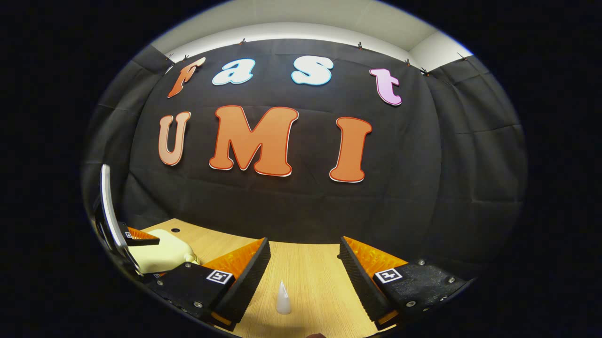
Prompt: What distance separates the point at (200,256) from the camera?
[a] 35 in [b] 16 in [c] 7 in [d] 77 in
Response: b

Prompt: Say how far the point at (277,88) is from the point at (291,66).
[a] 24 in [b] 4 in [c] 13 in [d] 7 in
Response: d

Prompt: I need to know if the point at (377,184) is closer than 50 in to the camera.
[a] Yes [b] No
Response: a

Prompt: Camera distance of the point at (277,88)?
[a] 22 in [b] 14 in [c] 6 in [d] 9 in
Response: a

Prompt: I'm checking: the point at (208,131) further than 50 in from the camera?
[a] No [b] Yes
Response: a

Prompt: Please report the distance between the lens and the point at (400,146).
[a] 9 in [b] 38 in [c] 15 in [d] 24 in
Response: d

